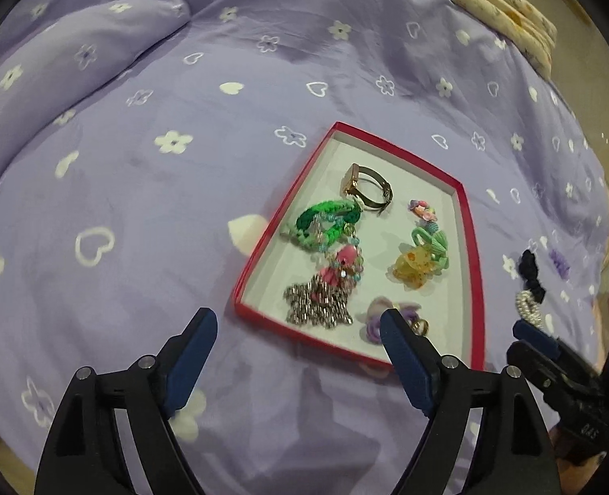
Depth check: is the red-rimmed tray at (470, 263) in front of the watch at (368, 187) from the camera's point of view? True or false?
True

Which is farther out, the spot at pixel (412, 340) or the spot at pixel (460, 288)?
spot at pixel (460, 288)

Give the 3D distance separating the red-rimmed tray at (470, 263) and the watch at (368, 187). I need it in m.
0.152

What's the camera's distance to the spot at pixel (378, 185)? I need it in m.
0.294

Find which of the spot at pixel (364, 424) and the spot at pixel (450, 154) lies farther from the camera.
spot at pixel (450, 154)

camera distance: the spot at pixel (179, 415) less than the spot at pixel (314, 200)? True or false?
True

